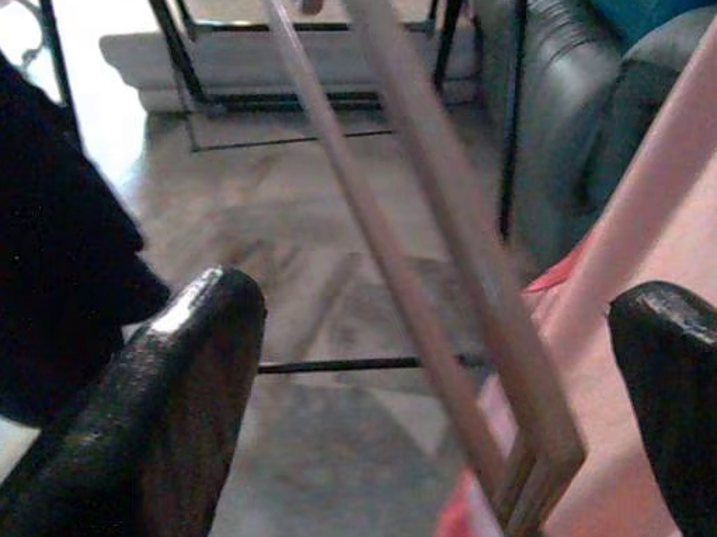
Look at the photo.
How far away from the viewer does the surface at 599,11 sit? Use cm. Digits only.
79.0
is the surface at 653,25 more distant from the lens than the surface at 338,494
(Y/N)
N.
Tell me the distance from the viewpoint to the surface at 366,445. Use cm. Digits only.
80.4
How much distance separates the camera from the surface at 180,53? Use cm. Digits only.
119.8
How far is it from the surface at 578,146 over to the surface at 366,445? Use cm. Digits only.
49.5
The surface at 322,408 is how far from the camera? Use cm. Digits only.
84.4
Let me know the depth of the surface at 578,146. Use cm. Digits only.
70.5
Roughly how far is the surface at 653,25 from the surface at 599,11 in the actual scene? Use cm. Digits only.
17.6
